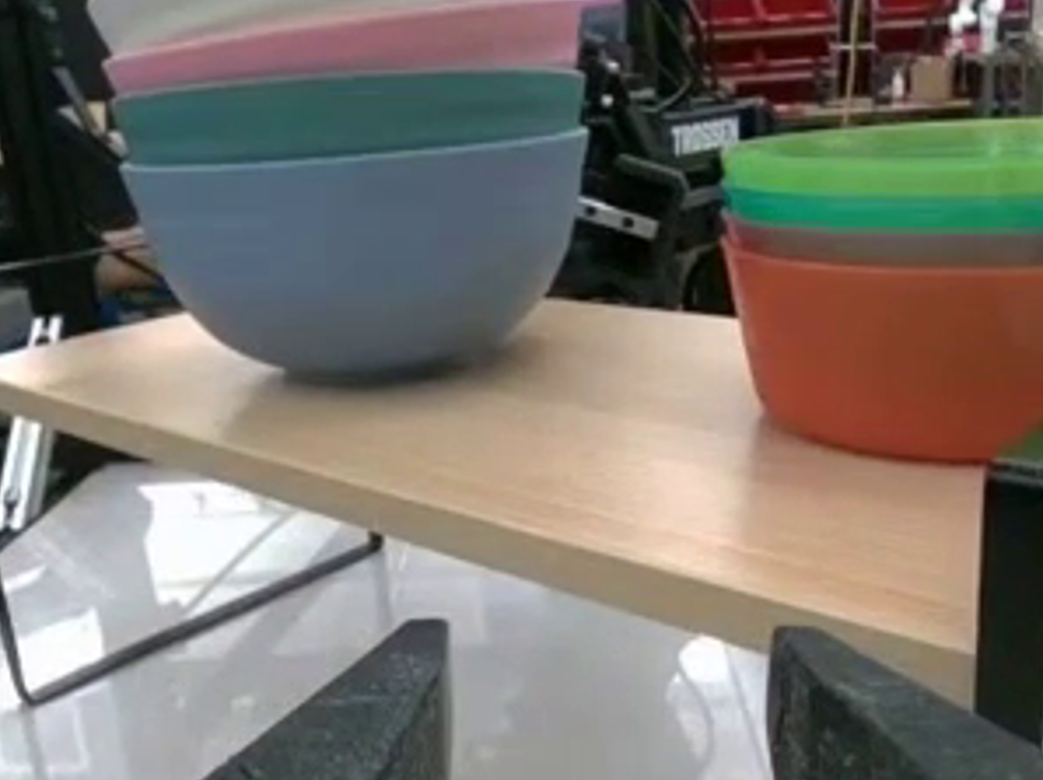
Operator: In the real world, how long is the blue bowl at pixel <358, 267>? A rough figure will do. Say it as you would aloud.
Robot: thirteen centimetres
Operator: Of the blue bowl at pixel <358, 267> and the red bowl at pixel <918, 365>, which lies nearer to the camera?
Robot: the red bowl
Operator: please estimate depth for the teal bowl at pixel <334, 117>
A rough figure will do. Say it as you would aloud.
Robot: thirty-three centimetres
